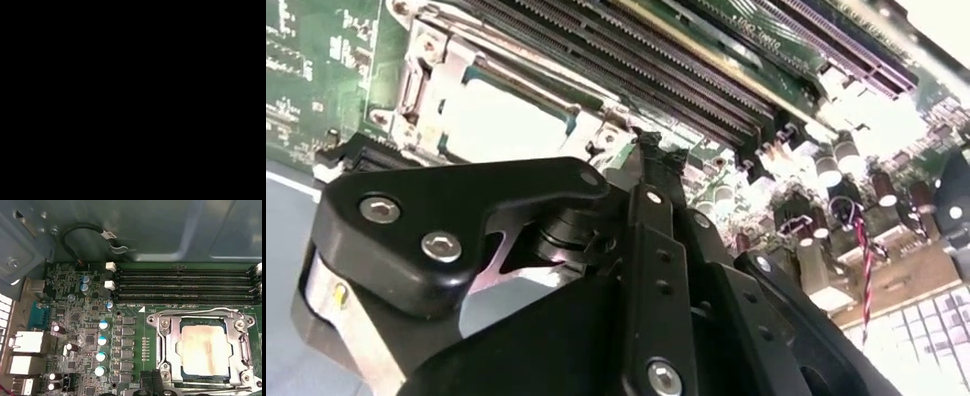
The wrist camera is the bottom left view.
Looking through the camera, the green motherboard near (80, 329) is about 194mm away.
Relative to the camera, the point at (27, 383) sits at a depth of 167mm.
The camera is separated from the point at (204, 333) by 176mm.
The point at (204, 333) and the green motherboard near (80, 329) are 116mm apart.
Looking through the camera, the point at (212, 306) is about 191mm away.
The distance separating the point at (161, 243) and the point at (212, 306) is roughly 79mm.
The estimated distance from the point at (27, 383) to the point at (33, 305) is 70mm.
